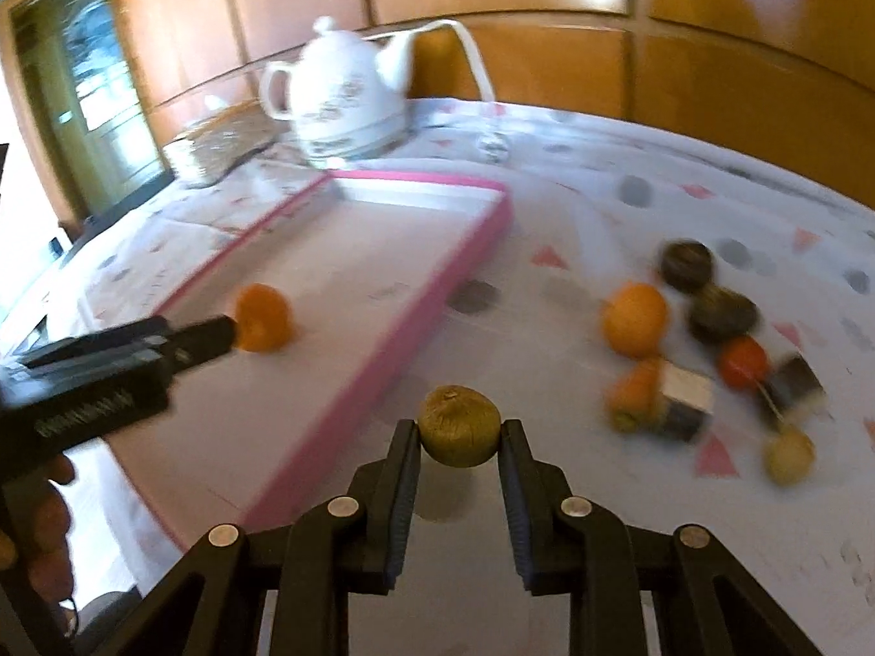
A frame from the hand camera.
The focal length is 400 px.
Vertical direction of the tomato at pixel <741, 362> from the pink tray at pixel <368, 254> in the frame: down
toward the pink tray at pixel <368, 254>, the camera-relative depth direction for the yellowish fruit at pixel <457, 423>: farther
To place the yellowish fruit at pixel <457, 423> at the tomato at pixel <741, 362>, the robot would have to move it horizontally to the right in the image.
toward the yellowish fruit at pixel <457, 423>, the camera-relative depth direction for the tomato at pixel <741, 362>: closer
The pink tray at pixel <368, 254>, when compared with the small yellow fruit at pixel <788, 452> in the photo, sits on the left.
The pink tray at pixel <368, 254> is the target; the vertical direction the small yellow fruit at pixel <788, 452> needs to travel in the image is up.
